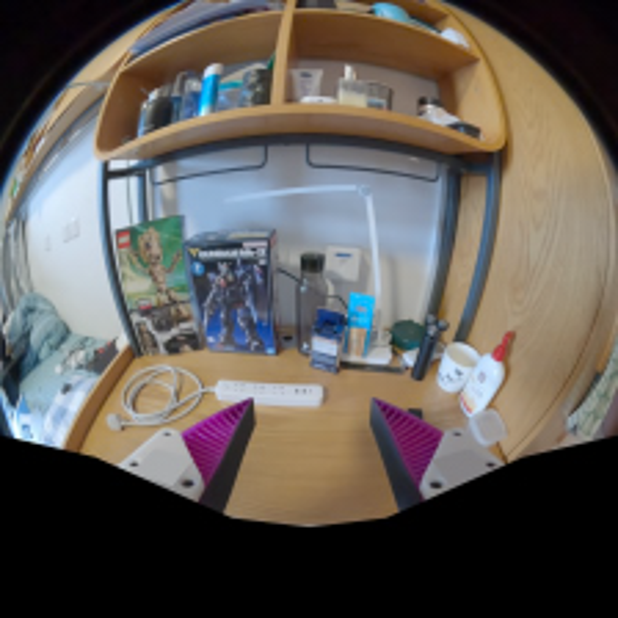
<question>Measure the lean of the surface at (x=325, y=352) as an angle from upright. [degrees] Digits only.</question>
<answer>2</answer>
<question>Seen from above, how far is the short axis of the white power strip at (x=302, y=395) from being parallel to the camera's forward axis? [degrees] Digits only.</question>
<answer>1</answer>
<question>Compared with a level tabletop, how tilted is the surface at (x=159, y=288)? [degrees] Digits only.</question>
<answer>85</answer>
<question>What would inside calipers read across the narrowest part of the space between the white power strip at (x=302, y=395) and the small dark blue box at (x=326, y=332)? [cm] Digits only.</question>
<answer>7.2</answer>
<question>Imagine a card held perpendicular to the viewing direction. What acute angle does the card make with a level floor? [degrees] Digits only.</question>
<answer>62</answer>
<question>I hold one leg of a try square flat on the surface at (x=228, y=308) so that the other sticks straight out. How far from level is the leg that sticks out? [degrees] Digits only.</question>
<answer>3</answer>
